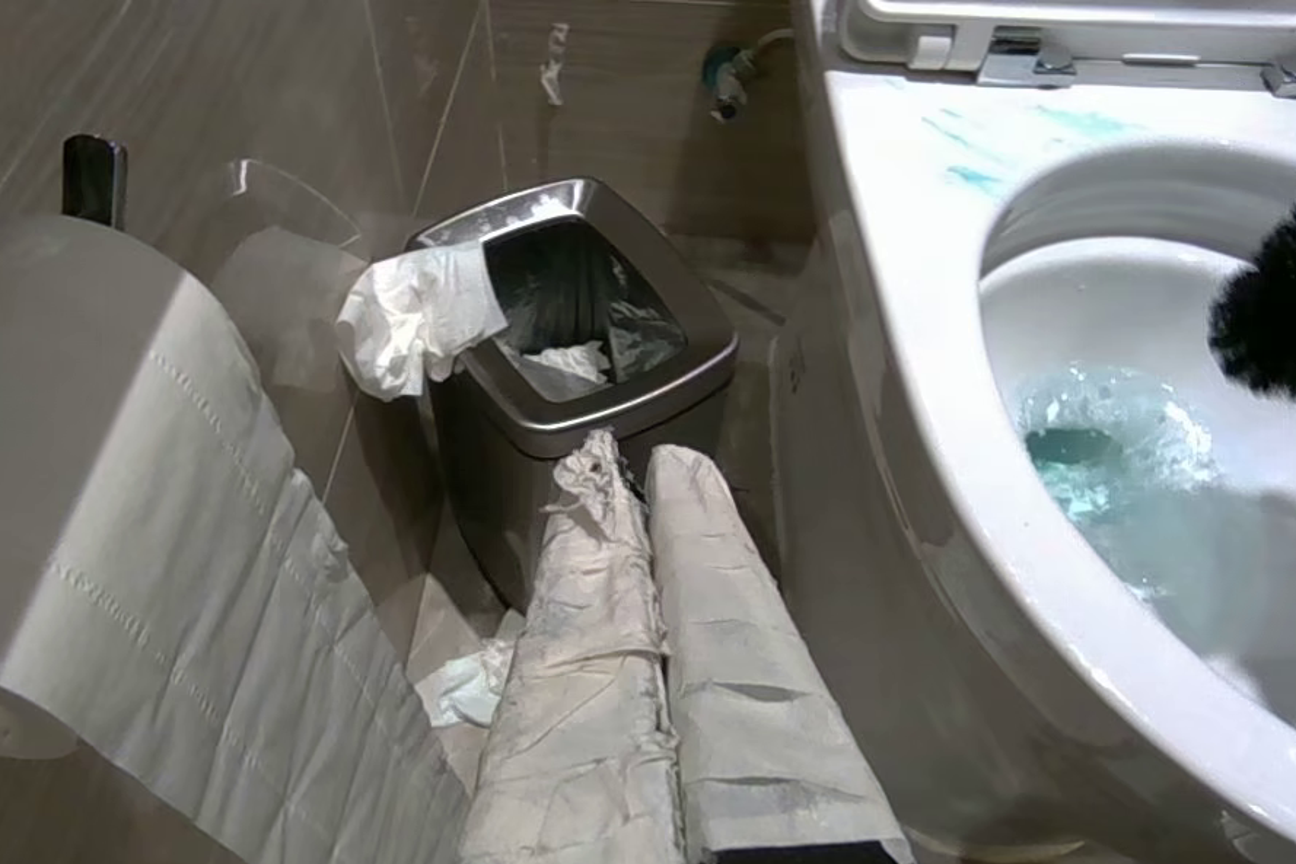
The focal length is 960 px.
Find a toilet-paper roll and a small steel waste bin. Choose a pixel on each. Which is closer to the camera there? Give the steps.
Toilet-paper roll: at (59, 541), depth ≈ 18.3 cm
Small steel waste bin: at (602, 296), depth ≈ 73.1 cm
Compare the depths: 18.3 < 73.1
Closer: toilet-paper roll
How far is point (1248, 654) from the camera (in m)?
0.517
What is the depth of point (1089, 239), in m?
0.581
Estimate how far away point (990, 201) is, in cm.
51.1
